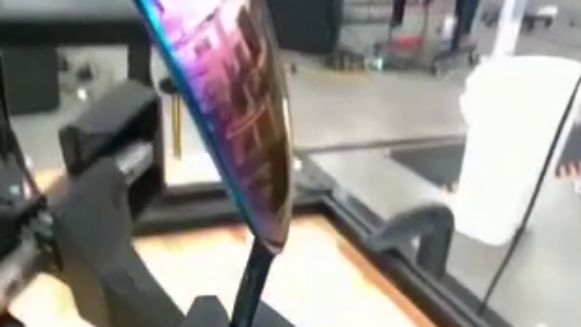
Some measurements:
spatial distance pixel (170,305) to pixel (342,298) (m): 0.4
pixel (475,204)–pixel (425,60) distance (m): 2.4
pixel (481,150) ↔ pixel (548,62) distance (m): 0.4
